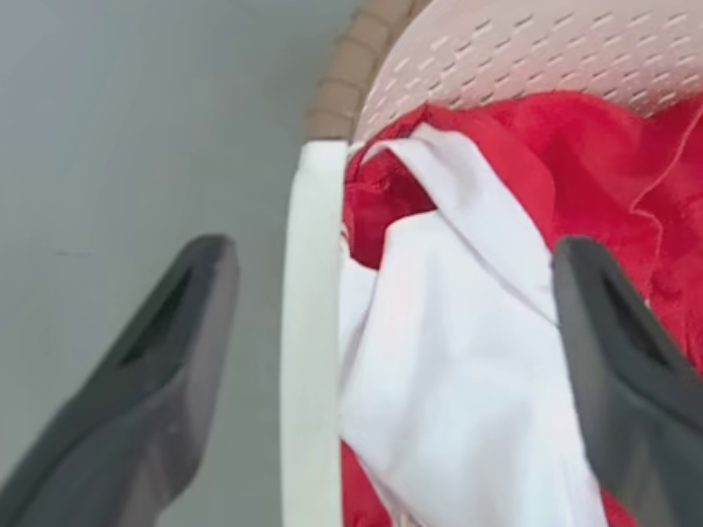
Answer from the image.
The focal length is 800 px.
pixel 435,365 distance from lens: 21.0 cm
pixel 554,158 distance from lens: 24.6 cm
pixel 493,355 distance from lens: 21.0 cm
